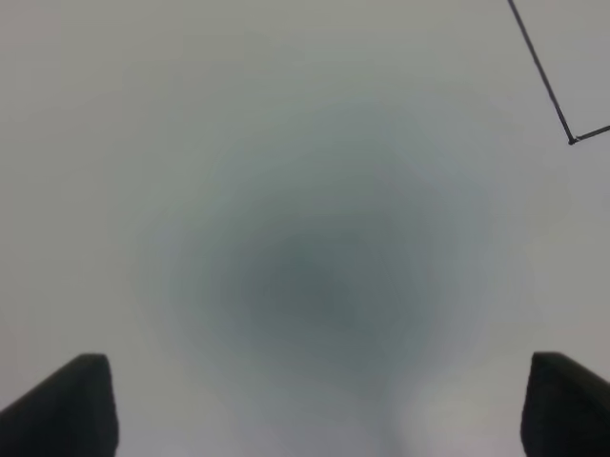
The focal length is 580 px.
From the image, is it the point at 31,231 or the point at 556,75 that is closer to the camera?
the point at 556,75

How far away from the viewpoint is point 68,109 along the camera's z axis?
1.325 ft

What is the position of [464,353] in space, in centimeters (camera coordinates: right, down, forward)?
(9.8, 7.8, 35.5)

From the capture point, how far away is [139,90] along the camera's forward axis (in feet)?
1.31

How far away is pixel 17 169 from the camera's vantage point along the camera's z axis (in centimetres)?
40.4

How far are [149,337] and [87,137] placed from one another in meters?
0.14

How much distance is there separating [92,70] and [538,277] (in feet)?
1.06

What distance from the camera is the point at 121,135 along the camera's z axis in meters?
0.40

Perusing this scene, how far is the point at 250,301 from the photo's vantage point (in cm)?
37.5

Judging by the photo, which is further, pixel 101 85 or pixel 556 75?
pixel 101 85

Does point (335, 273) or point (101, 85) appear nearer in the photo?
point (335, 273)

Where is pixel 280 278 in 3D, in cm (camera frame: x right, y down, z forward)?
(-1.5, 3.4, 37.4)

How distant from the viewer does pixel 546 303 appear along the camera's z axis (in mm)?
352

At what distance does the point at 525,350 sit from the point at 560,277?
0.05m

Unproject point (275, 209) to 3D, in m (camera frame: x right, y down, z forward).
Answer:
(-0.019, -0.010, 0.379)

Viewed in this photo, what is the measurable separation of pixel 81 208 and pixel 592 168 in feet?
1.08

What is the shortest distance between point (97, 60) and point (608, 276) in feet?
1.18

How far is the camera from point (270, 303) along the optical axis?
0.37m

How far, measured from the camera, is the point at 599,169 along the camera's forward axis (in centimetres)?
35.5

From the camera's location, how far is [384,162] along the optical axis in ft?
1.22

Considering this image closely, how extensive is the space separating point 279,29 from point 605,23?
20.5 centimetres
